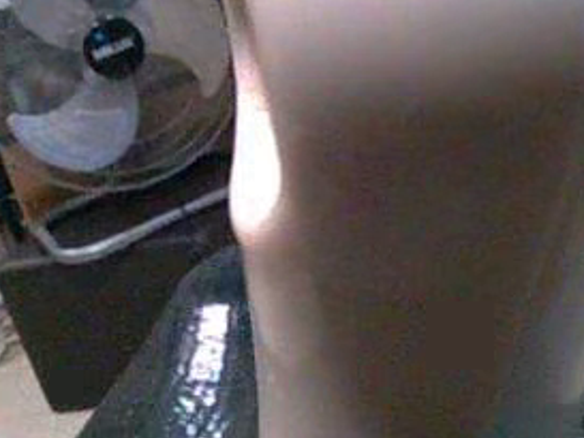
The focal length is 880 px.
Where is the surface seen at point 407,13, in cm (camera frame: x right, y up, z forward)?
(0.8, 1.3, 5.7)

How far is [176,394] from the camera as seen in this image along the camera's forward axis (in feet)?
0.210

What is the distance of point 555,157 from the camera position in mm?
61

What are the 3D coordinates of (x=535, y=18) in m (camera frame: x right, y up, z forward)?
(0.016, 0.013, 0.057)

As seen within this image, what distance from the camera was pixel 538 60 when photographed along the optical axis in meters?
0.058

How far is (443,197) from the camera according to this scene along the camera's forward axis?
0.063 meters

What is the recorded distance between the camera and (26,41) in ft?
4.210

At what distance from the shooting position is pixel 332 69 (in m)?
0.060

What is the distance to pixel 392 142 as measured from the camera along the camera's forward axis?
0.061 meters

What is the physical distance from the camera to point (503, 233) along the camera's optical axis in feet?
0.213

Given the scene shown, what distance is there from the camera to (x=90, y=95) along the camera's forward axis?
52.21 inches

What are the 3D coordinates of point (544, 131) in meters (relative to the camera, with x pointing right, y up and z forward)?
(0.017, 0.006, 0.059)
